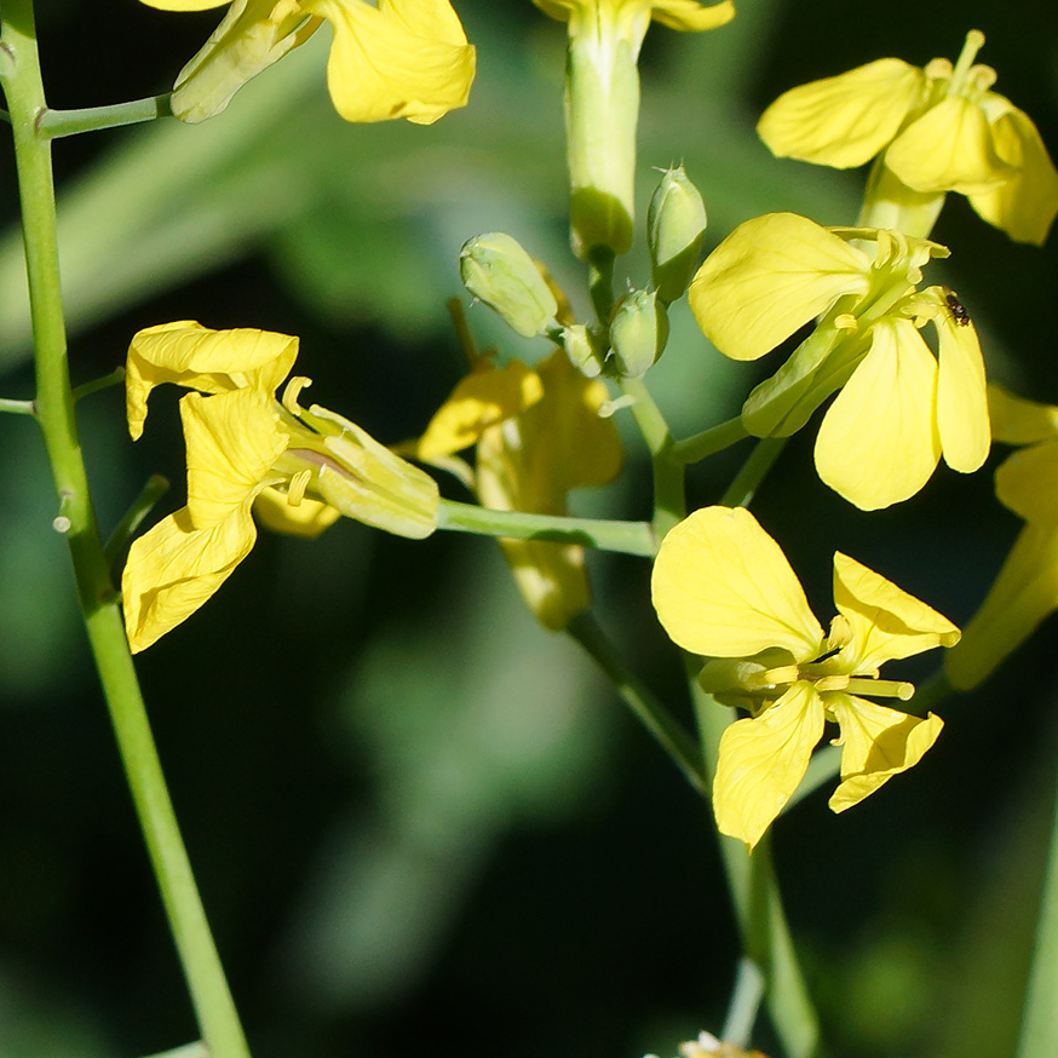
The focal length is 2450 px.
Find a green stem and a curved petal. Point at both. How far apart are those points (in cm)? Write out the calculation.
Green stem: pixel (546, 527), depth ≈ 12.5 cm
Curved petal: pixel (884, 421), depth ≈ 11.7 cm
Offset in the image plane ≈ 1.7 cm
Depth offset = 12.5 − 11.7 = 0.8 cm
Straight-line distance = √(offset in the image plane² + depth offset²) = √(1.7² + 0.8²) = 1.9 cm
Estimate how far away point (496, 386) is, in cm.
14.0
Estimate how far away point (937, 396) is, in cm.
11.8
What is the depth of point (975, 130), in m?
0.13
